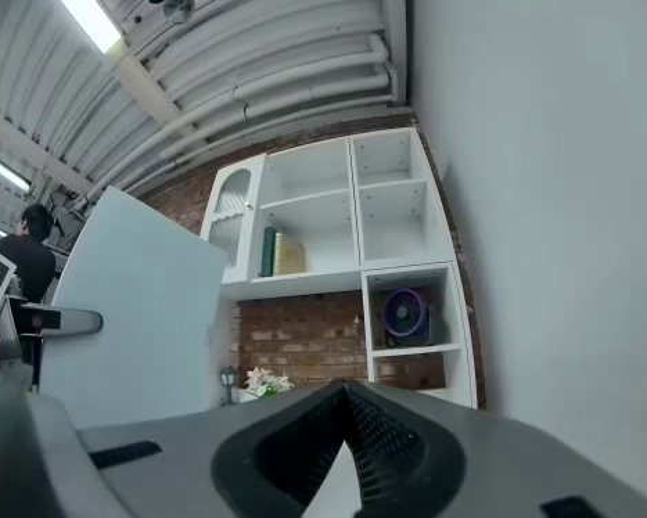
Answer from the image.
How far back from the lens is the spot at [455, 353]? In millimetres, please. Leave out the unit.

543

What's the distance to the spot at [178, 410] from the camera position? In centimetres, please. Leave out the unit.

24.4

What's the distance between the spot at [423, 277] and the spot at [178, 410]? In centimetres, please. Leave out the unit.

72.8

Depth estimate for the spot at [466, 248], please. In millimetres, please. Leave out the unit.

852

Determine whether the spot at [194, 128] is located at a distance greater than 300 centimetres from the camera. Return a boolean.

False

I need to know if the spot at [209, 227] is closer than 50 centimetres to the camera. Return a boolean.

False

